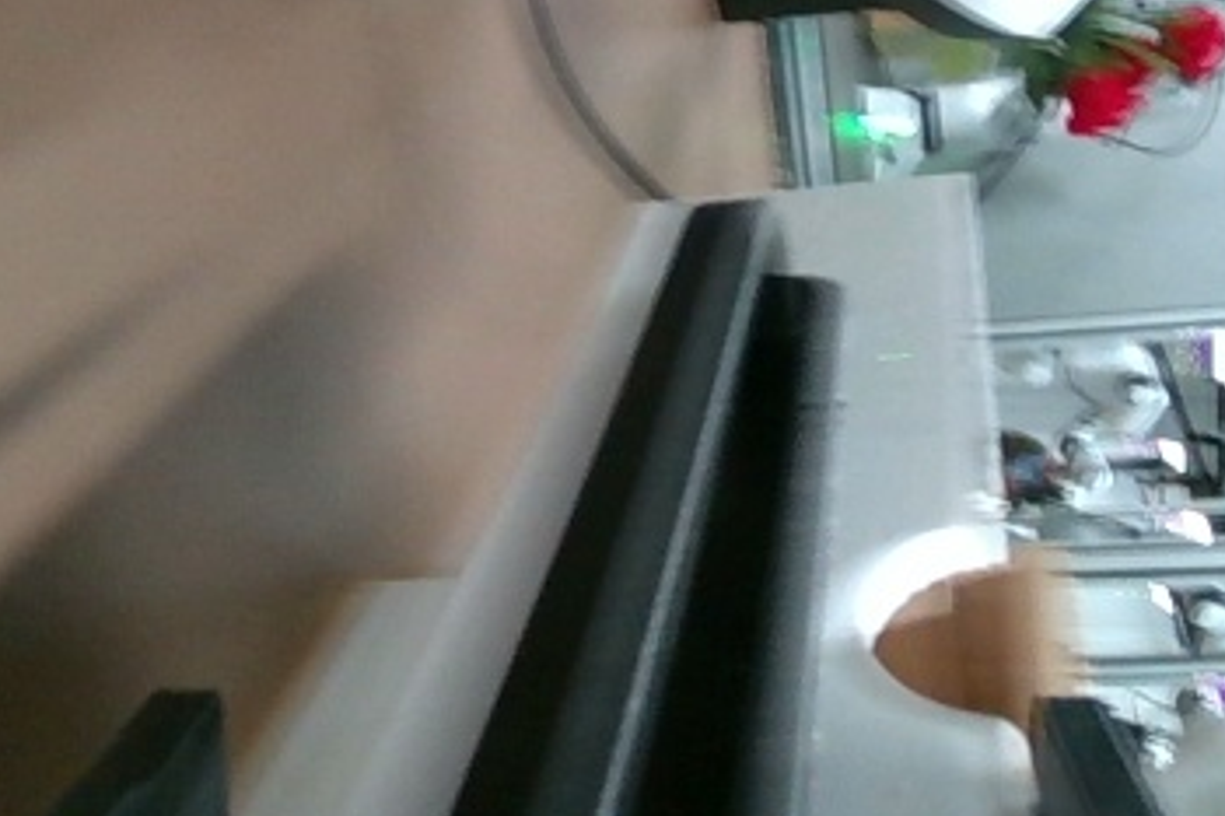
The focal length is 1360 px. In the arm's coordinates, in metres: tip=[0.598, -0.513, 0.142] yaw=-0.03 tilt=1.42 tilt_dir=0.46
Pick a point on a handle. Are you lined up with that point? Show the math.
Handle: pixel (642, 681)
Going straight down, the gripper lands at: (613, 722)
Error right in the picture ≈ 0.003 m
Error up in the picture ≈ 0.005 m
Picture right, in the arm's axes = (cos(yaw), sin(yaw)) = (cos(-0.03), sin(-0.03)) = (1.000, -0.030)
Picture up, in the arm's axes = (-sin(yaw), cos(yaw)) = (0.030, 1.000)
Move = error right × picture right + error up × picture up = 0.003 × (1.000, -0.030) + 0.005 × (0.030, 1.000) = (0.003, 0.005) m
Target = tip + move = (0.598, -0.513) + (0.003, 0.005) = (0.601, -0.508) m
Distance to move = √(0.003² + 0.005²) = 0.006 m
Lined up (within 0.02 m)? 0.006 < 0.02, so yes
